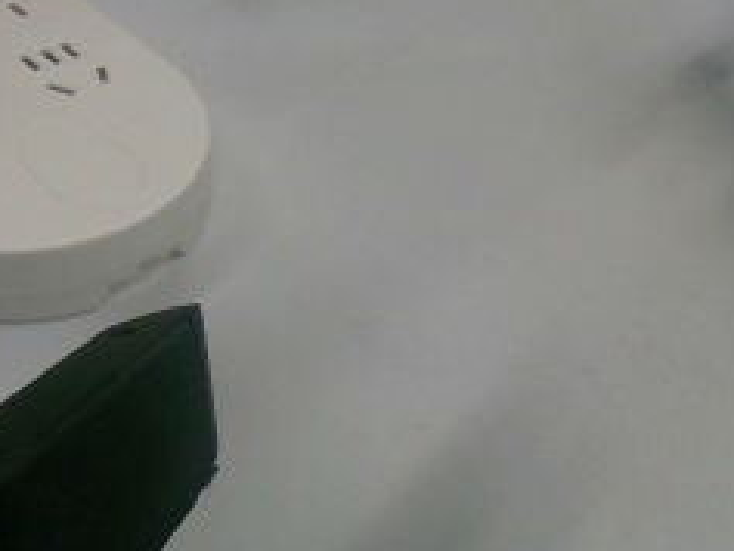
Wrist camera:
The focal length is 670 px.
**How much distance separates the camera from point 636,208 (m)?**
Approx. 0.28 meters

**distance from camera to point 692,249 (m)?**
Approx. 0.27 meters

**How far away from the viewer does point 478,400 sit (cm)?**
Approx. 21 centimeters

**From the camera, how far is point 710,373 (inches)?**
Approx. 9 inches

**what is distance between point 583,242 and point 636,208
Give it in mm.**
Approx. 41 millimeters

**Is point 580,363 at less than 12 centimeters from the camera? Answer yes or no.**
No

